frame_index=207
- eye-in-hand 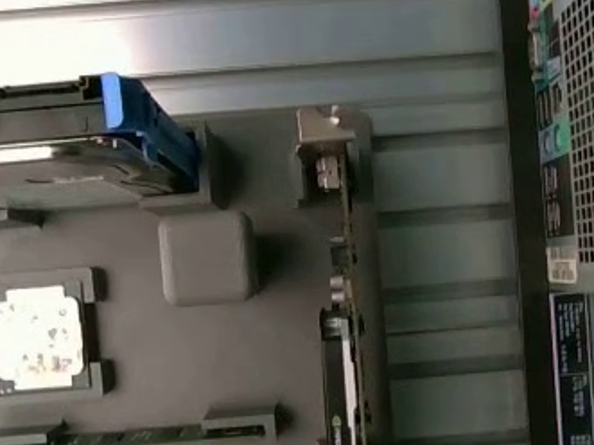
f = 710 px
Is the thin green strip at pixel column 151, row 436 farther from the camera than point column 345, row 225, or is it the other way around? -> The thin green strip at pixel column 151, row 436
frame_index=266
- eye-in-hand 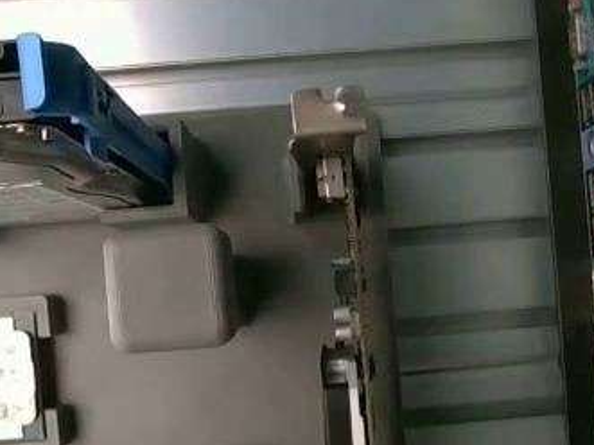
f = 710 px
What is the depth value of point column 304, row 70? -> 31.7cm
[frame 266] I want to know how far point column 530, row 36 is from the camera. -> 31.3cm
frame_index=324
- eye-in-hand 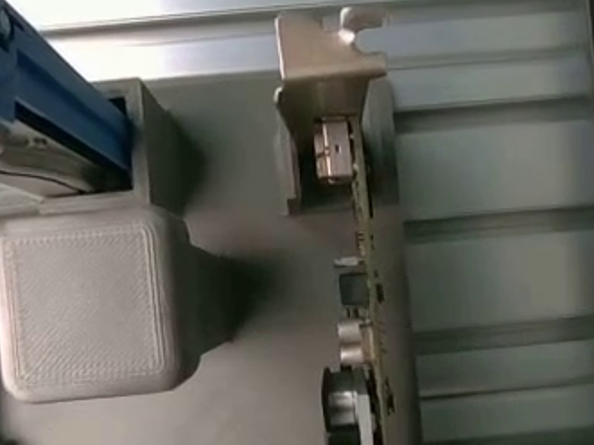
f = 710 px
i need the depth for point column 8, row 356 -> 10.7cm
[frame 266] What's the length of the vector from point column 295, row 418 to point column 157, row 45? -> 17.4cm
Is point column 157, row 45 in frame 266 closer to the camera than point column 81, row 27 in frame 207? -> Yes
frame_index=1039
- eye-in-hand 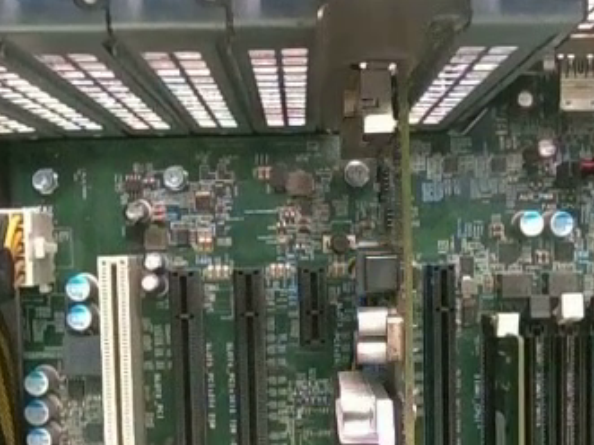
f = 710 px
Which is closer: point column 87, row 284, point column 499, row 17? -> Point column 499, row 17
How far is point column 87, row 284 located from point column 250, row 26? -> 12.6cm
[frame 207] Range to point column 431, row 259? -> 36.5cm
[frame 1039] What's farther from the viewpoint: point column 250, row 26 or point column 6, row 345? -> Point column 6, row 345
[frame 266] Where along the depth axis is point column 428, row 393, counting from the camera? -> 30.2cm
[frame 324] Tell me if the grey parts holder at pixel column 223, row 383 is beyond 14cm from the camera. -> Yes
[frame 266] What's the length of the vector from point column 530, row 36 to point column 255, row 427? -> 20.8cm
